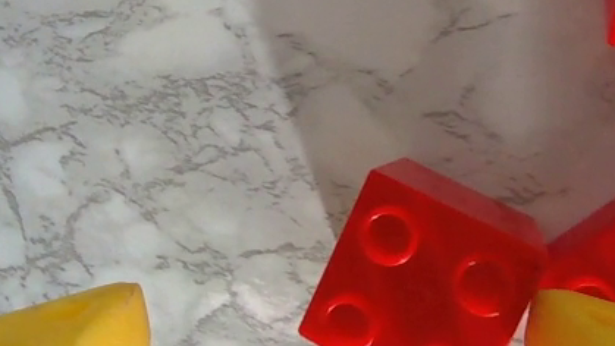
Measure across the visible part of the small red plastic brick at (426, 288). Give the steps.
Physical size ≈ 3.1 cm
Opposite edges: (337, 244), (515, 332)
Apparent size = √((515 - 337)² + (332 - 244)²) = 199 px
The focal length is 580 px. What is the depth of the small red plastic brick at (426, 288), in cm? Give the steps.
Distance = focal length · physical size / apparent size = 580 · 3.1 / 199 = 9.0 cm
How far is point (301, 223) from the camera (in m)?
0.139
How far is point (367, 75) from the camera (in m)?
0.136
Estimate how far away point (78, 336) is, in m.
0.072
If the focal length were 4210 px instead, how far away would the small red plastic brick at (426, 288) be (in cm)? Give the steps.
Distance = focal length · physical size / apparent size = 4210 · 3.1 / 199 = 65.6 cm
